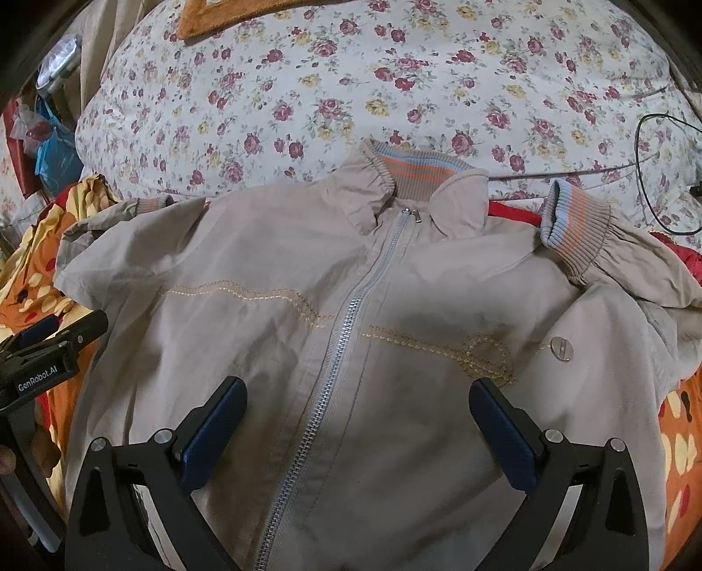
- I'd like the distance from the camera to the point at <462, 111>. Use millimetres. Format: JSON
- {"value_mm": 234}
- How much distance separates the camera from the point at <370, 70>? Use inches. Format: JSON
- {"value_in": 9.5}
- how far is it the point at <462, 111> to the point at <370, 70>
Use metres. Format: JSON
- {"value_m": 0.124}
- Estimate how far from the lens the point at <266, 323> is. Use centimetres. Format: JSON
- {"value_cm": 14.7}
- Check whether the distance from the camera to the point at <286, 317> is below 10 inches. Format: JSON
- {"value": true}
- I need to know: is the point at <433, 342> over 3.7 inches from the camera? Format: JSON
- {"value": true}
